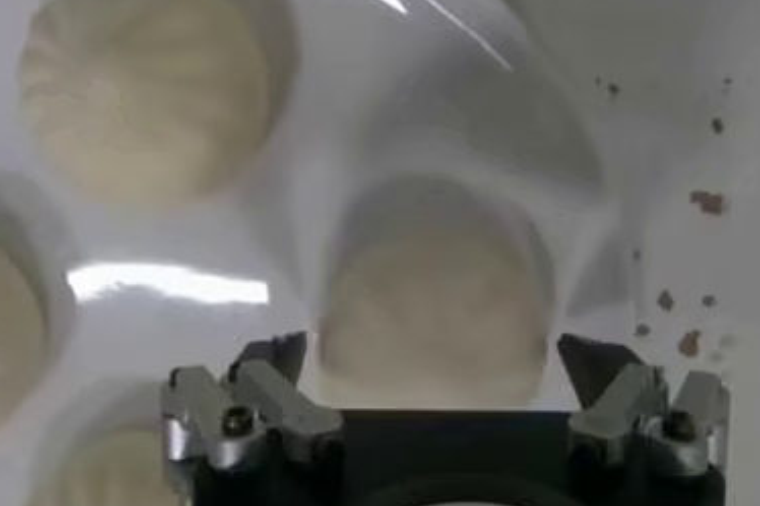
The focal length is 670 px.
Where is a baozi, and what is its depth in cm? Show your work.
Location: (153, 74)
Opposite edges: (19, 74), (291, 74)
Size in the image = 291 - 19 = 272 px
True size ≈ 8.4 cm
Distance = focal length * true size / size in the image = 670 * 8.4 / 272 = 20.7 cm
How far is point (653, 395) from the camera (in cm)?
16.9
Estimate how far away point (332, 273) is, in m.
0.242
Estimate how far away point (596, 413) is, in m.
0.155
